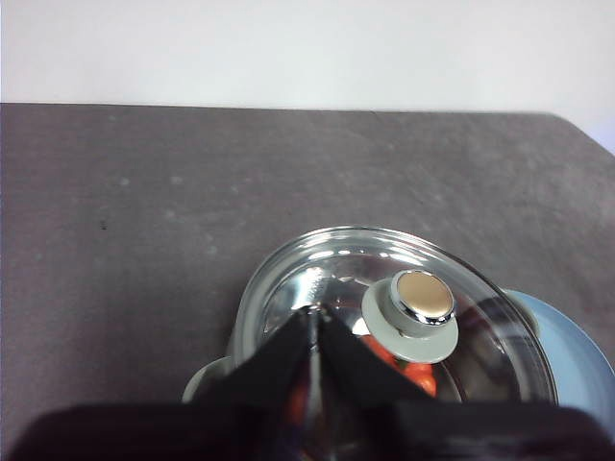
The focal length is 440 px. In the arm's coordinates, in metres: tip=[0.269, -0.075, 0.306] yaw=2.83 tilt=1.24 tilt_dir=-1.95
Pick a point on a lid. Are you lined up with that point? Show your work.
Lid: at (385, 288)
Where the gripper would land, going straight down: below the picture
Error right in the picture ≈ 0.073 m
Error up in the picture ≈ 0.122 m
Picture right, in the arm's axes = (cos(yaw), sin(yaw)) = (cos(2.83), sin(2.83)) = (-0.952, 0.307)
Picture up, in the arm's axes = (-sin(yaw), cos(yaw)) = (-0.307, -0.952)
Move = error right × picture right + error up × picture up = 0.073 × (-0.952, 0.307) + 0.122 × (-0.307, -0.952) = (-0.107, -0.094) m
New position = tip + move = (0.269, -0.075) + (-0.107, -0.094) = (0.162, -0.169) m
Distance to move = √((-0.107)² + (-0.094)²) = 0.142 m
Lined up (within 0.02 m)? 0.142 ≥ 0.02, so no
